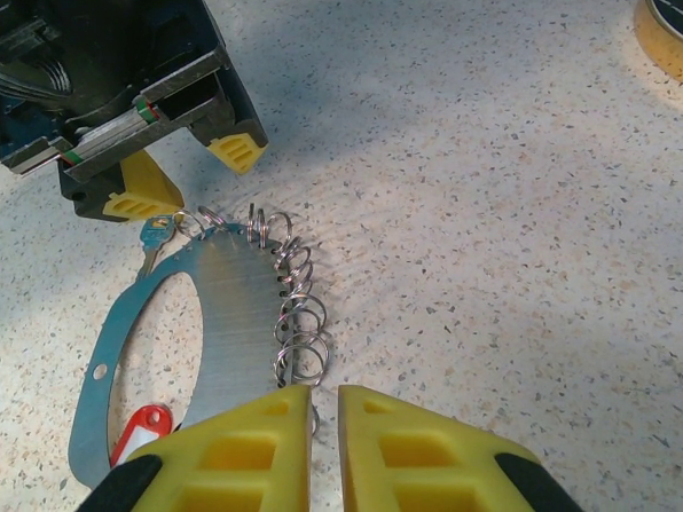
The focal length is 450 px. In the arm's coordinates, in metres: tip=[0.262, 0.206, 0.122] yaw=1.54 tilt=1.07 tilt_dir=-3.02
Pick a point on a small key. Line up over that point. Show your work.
Small key: at (159, 228)
Where the gripper would land: (399, 472)
Error right in the picture ≈ -0.139 m
Error up in the picture ≈ 0.146 m
Picture right, in the arm's axes = (cos(yaw), sin(yaw)) = (cos(1.54), sin(1.54)) = (0.031, 1.000)
Picture up, in the arm's axes = (-sin(yaw), cos(yaw)) = (-1.000, 0.031)
Move = error right * picture right + error up * picture up = -0.139 * (0.031, 1.000) + 0.146 * (-1.000, 0.031) = (-0.150, -0.134) m
New position = tip + move = (0.262, 0.206) + (-0.150, -0.134) = (0.112, 0.072) m
Length of the move = sqrt((-0.150)^2 + (-0.134)^2) = 0.201 m
Lined up to begin with (within 0.02 m)? 0.201 >= 0.02, so no
